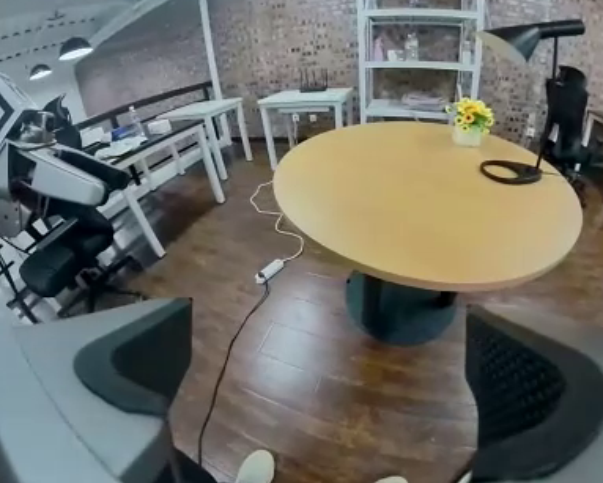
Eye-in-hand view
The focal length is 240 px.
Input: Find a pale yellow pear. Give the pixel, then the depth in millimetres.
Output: There isn't a pale yellow pear in this view.
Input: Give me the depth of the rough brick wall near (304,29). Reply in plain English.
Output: The depth is 2034 millimeters.
